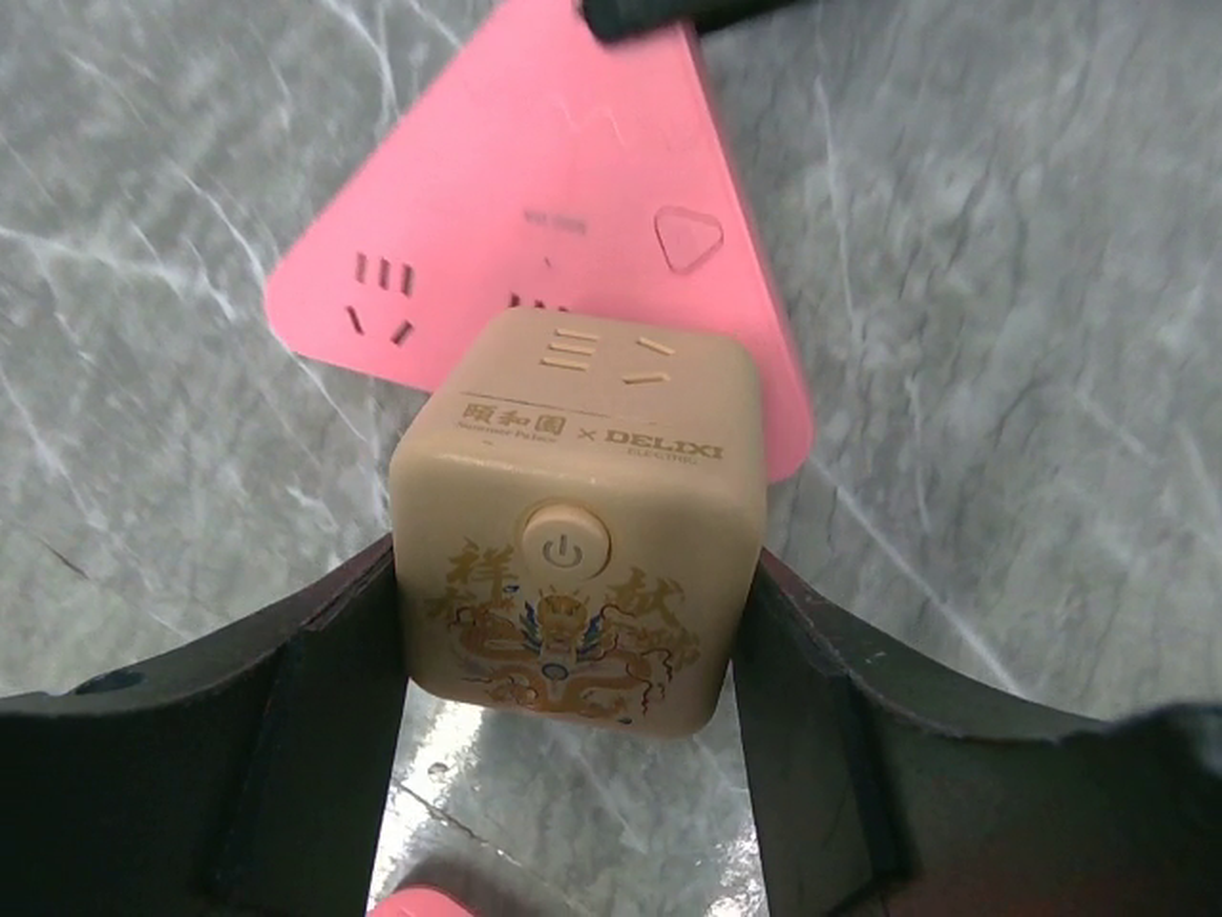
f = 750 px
> Tell me how wide the beige cube adapter is. Tell me briefly.
To grasp the beige cube adapter, the gripper must open about 55 millimeters.
